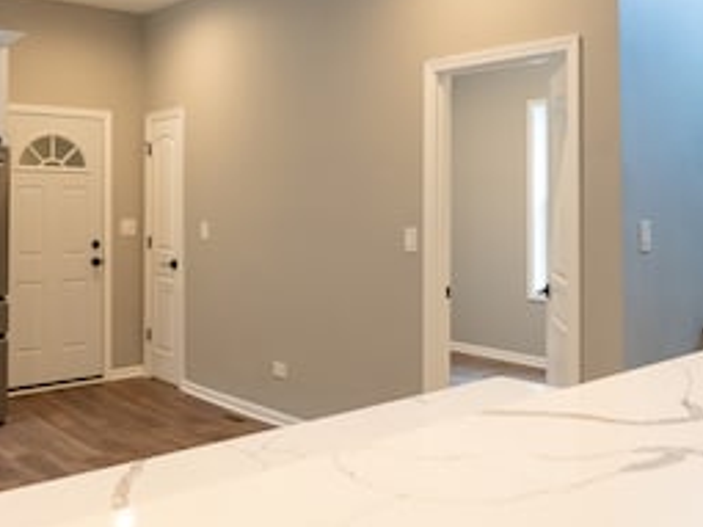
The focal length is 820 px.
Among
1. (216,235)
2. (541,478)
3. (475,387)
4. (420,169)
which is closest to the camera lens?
(541,478)

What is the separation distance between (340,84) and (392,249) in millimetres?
1021

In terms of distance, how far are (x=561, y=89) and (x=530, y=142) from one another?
3.14 meters

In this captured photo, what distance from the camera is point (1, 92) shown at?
16.2ft

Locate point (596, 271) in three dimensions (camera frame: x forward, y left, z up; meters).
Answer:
(3.48, -1.01, -0.02)

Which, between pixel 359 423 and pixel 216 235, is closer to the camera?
pixel 359 423

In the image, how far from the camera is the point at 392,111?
4331 millimetres

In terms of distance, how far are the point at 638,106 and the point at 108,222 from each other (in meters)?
4.02

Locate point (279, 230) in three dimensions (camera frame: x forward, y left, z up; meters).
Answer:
(5.08, 0.46, 0.22)

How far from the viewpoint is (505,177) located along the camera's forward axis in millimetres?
6829

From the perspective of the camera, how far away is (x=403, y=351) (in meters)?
4.33

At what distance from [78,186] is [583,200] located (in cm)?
383

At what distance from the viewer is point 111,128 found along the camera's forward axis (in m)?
6.05

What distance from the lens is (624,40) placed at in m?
3.39

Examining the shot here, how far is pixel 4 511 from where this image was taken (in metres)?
1.27

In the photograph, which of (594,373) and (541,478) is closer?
(541,478)

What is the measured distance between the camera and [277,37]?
5020 mm

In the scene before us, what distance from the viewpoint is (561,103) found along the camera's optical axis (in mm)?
3583

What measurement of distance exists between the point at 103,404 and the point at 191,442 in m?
1.09

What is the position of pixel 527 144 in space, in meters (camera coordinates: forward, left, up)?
(6.67, -1.41, 0.98)

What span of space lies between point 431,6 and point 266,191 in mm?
1653

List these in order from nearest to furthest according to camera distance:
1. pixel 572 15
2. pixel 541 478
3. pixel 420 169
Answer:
pixel 541 478 → pixel 572 15 → pixel 420 169

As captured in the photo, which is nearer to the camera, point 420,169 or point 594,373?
point 594,373
